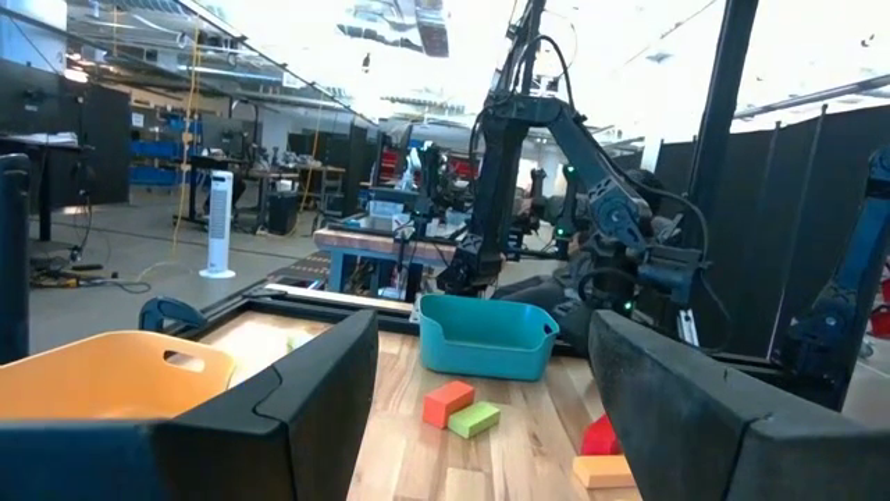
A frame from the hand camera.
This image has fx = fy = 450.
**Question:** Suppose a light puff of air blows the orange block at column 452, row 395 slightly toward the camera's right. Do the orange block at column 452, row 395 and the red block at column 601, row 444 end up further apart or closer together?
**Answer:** Closer together.

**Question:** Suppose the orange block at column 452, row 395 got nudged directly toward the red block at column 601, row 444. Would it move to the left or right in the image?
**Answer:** Right.

